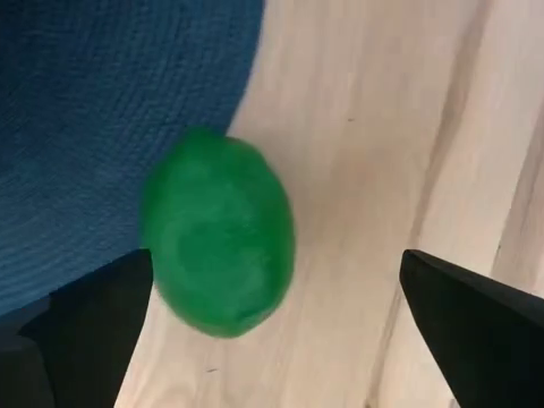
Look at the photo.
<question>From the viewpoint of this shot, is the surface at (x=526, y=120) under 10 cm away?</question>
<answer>no</answer>
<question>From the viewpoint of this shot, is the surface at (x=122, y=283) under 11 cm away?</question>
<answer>yes</answer>
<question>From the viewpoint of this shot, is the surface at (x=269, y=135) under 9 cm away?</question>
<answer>no</answer>
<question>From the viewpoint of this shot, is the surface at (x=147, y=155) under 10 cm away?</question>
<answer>no</answer>
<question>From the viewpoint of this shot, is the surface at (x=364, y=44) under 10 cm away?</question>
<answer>no</answer>
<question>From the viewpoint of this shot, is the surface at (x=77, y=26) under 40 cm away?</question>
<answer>yes</answer>
